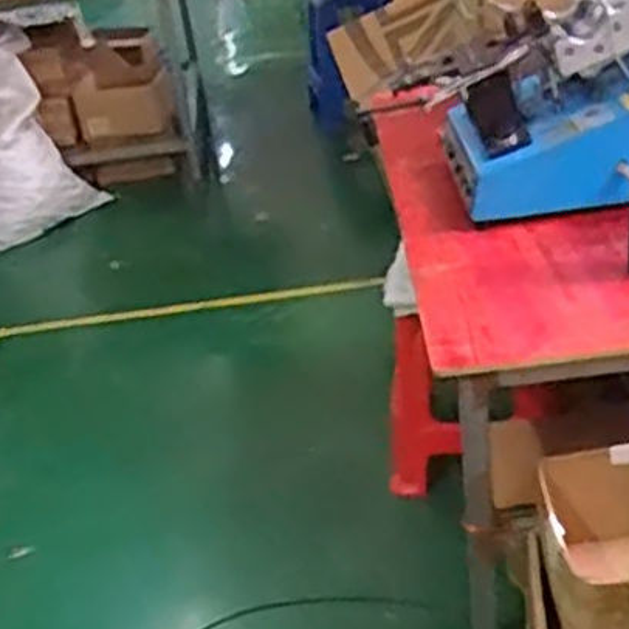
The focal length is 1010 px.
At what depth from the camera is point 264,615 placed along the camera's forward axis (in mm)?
1985

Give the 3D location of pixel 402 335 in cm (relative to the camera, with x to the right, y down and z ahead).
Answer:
(19.4, 4.7, 222.7)

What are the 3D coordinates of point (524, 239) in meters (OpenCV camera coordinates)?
(0.369, -0.131, 1.771)

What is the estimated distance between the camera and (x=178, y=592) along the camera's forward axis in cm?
223.3

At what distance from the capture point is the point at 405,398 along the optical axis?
228.9 cm

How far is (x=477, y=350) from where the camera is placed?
1.49 meters

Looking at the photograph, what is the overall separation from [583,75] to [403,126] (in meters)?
0.40

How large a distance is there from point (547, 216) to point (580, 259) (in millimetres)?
152

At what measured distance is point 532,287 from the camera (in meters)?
1.62

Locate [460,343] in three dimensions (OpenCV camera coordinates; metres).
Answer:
(0.218, 0.043, 1.495)

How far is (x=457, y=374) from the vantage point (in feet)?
4.72

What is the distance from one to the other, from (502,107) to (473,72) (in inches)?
3.22

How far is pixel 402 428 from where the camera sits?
7.476ft

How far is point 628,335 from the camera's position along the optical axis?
146.8 centimetres

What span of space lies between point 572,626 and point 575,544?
0.22 metres

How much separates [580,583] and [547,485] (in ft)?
1.01

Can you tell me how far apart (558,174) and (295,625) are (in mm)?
993

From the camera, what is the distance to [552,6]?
5.934 ft
